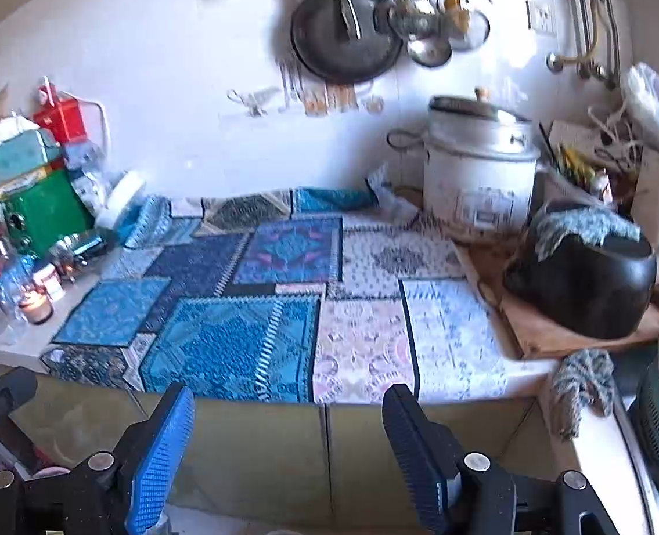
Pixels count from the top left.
[request] Depth-wise, which is further back, the black pot at (x=586, y=278) or the green box at (x=46, y=209)? Tell me briefly.
[reply] The green box.
[request] camera to the white rice cooker at (x=479, y=174) distance pls
Tell me briefly.
[reply] Estimated at 58cm.
[request] distance from camera to pixel (x=447, y=14)? Tell me briefly.
[reply] Roughly 57cm from the viewpoint.
[request] Compute the depth of pixel (x=471, y=322) in camera coordinates. Tell me briefly.
[reply] Estimated at 49cm.
[request] Is the gap between the camera and pixel (x=386, y=134) smaller than 110cm?
[reply] Yes.
[request] Roughly how far is the white rice cooker at (x=479, y=174) from the black pot at (x=586, y=278) in the actual scene? Tell me briefly.
[reply] Close to 27cm.
[request] How much more depth does pixel (x=459, y=152) have than pixel (x=421, y=326)? Tell me briefly.
[reply] Looks like 9cm.
